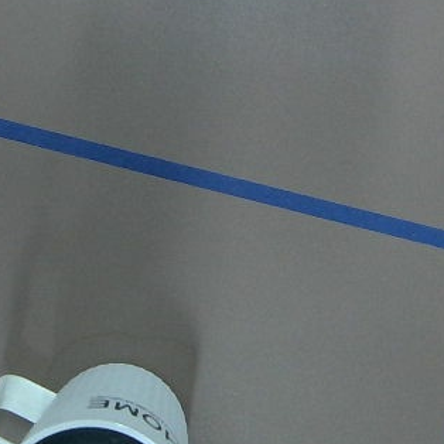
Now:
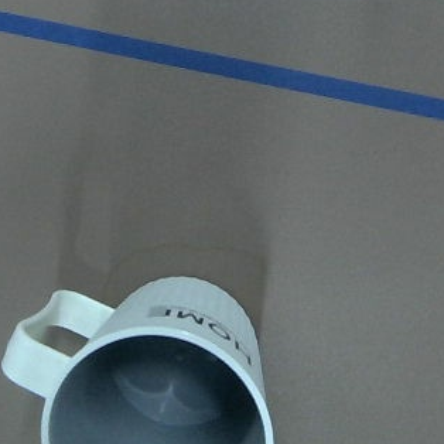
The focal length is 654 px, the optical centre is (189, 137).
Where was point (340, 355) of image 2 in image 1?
[261, 438]
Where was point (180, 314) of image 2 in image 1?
[117, 405]
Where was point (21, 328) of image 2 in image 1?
out of view
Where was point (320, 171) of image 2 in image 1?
[248, 268]
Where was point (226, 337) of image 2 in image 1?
[158, 427]
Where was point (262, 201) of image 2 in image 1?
[196, 294]
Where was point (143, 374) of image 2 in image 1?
out of view
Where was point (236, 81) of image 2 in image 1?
[177, 184]
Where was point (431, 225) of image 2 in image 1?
[345, 320]
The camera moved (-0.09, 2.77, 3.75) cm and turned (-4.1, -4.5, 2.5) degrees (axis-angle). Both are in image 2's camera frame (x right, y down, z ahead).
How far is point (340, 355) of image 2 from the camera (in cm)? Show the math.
Match in image 1: (261, 438)
Lens distortion: small
Without the rotation = (261, 438) rotated by (4.1, 4.5, -2.5) degrees = (323, 382)
Shift in y = 382 - 355 = 27 px
Pixels from centre = 382 - 137 = 245 px
Depth = (focal length * move down - pixels from centre * move ahead) / shift = (654 * 2.77 - 245 * 3.75) / 27 = (1811.58 - 918.75) / 27 = 892.83 / 27 = 33.1 cm
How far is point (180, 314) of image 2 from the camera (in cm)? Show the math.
Match in image 1: (117, 405)
Lens distortion: small
Without the rotation = (117, 405) rotated by (4.1, 4.5, -2.5) degrees = (180, 352)
Shift in y = 352 - 314 = 38 px
Pixels from centre = 352 - 137 = 215 px
Depth = (focal length * move down - pixels from centre * move ahead) / shift = (654 * 2.77 - 215 * 3.75) / 38 = (1811.58 - 806.25) / 38 = 1005.33 / 38 = 26.5 cm
